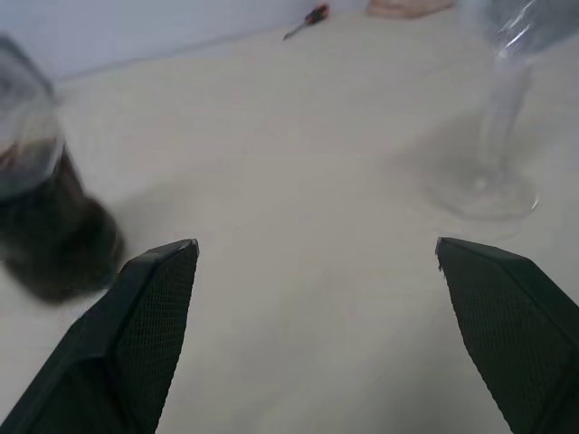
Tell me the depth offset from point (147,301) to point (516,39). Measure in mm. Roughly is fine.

roughly 103 mm

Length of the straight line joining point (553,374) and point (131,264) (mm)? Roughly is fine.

roughly 81 mm

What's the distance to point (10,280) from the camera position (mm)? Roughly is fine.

roughly 207 mm

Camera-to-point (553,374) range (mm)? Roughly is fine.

roughly 59 mm

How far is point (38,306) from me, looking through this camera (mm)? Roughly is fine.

roughly 191 mm

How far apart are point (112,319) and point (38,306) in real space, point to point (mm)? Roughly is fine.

roughly 170 mm

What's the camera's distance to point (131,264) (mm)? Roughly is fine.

roughly 75 mm

